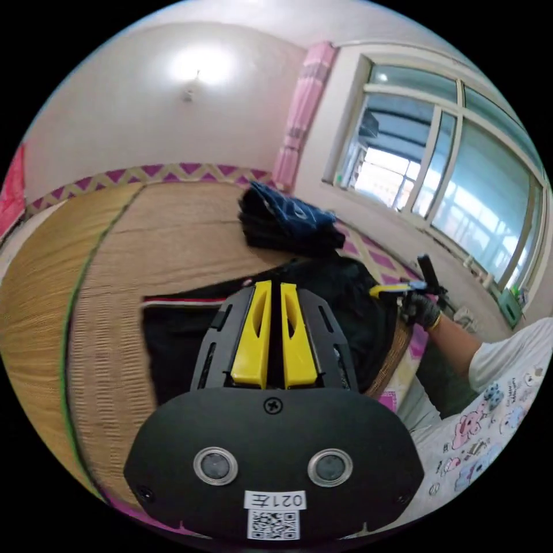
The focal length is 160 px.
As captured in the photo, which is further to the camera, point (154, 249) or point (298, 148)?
point (298, 148)

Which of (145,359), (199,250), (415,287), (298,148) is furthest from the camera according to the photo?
(298,148)

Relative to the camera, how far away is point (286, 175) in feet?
5.657

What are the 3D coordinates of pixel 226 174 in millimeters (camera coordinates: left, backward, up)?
(659, -1678, 1301)

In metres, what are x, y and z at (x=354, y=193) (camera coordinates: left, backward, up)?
(-0.677, -1.264, 0.789)

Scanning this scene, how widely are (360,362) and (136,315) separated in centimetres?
50.2

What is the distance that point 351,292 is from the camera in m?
0.474

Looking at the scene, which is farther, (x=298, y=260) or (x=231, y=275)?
(x=298, y=260)

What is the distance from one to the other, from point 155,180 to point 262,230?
1.731m

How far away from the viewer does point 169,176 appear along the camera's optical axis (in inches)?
52.49

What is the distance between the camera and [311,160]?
1515 mm

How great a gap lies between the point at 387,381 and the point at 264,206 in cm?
65.2

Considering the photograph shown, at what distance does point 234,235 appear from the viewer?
0.631 meters

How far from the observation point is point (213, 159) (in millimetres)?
1491

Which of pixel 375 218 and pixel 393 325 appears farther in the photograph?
pixel 375 218

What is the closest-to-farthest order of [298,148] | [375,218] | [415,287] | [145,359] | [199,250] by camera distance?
[145,359] < [415,287] < [199,250] < [375,218] < [298,148]

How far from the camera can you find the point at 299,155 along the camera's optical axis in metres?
1.598

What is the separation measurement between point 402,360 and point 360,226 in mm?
1210

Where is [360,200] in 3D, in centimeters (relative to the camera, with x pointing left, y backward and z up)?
(-71.5, -123.2, 71.2)

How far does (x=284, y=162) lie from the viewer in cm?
161.1

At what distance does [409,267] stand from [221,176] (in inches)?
84.70

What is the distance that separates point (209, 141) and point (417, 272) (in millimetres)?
2364

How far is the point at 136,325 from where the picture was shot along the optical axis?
9.91 inches
